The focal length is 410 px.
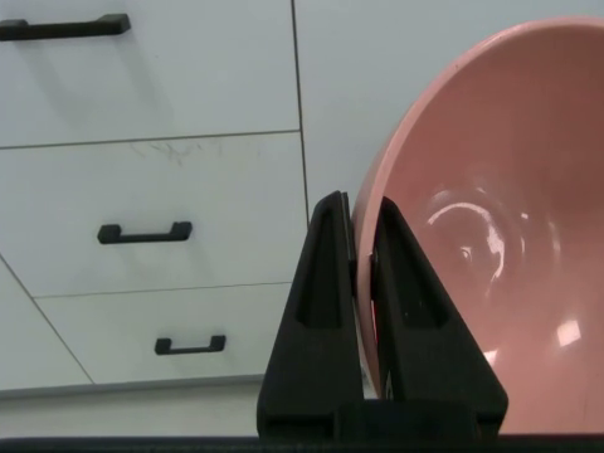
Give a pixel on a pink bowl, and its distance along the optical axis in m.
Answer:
[555,215], 0.172 m

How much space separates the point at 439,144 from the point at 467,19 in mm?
268

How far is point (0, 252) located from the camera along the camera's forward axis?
1.724 ft

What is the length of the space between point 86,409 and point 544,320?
0.849m

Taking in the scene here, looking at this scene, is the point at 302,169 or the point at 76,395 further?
the point at 76,395

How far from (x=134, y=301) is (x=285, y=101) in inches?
13.96

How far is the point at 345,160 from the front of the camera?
1.441ft

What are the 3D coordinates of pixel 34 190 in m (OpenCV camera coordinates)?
(-0.289, -0.039, 0.467)

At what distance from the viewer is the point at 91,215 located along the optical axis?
1.600ft

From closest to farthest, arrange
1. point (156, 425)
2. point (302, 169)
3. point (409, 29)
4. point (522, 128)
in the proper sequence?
1. point (522, 128)
2. point (409, 29)
3. point (302, 169)
4. point (156, 425)

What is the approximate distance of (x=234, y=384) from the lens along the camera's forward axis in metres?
0.789

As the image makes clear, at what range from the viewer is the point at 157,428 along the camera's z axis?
29.43 inches

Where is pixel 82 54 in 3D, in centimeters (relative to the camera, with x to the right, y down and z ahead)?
(-19.2, -15.1, 37.7)

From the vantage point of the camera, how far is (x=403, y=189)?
0.152 meters

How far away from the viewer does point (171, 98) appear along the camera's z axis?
15.76 inches

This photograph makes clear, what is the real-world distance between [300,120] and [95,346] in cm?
48.1

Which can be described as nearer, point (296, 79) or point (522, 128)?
point (522, 128)

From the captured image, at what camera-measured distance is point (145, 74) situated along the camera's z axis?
0.387 m
